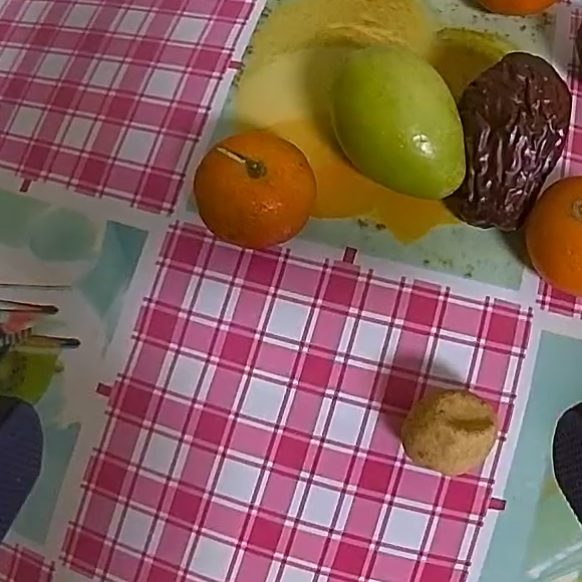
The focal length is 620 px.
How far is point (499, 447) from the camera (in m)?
0.167
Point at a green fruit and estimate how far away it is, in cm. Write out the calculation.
Location: (395, 123)
Endpoints: (398, 46), (398, 192)
Span in the image = 192 − 46 = 146 px
Physical span ≈ 4.4 cm
Depth = focal length × physical span / span in the image = 620 × 4.4 / 146 = 18.7 cm
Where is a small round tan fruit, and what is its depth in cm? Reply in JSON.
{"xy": [452, 431], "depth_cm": 15.1}
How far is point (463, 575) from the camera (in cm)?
15.4
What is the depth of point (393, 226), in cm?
19.6
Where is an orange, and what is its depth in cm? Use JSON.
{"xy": [580, 227], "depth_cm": 15.9}
